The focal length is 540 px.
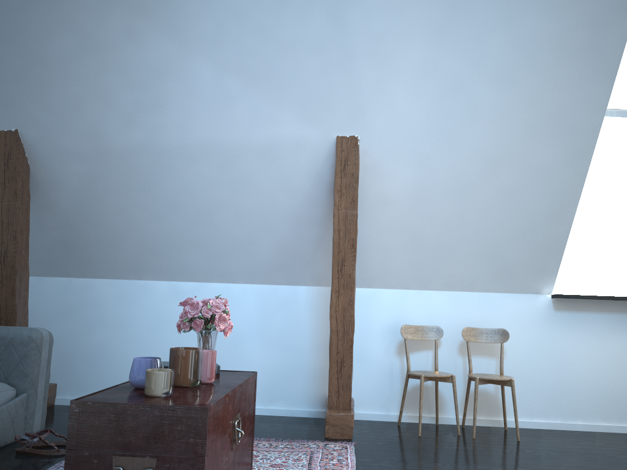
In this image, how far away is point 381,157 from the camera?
3.47 m

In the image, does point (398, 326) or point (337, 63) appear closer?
point (337, 63)

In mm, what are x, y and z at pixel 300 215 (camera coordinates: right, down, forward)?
(-87, -133, 3751)

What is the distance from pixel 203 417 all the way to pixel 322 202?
2.24 meters

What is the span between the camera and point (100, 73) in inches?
130

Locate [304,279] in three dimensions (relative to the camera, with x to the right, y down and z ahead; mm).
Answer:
(-71, 336, 4055)

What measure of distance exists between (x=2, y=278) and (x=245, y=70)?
2.10 meters

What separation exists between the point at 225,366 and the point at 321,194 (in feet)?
4.87

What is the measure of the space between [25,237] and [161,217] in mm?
898

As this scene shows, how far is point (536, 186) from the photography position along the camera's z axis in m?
3.51

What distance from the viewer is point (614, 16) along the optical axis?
2932mm

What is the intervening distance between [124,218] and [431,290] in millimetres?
2285

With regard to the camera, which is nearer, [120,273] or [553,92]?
[553,92]

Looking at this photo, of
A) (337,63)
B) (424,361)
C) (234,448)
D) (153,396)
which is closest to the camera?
(153,396)

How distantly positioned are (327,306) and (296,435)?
100 cm

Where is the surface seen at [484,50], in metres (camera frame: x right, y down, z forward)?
(0.97, -1.04, 3.07)

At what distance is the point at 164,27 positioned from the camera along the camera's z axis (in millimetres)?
3123

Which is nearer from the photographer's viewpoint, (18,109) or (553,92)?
(553,92)

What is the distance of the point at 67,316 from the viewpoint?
4154 mm

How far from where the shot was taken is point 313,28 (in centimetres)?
307

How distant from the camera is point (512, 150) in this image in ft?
11.1

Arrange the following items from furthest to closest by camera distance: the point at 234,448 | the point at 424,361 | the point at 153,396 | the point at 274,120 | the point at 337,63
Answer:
the point at 424,361 → the point at 274,120 → the point at 337,63 → the point at 234,448 → the point at 153,396

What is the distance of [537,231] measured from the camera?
369 centimetres
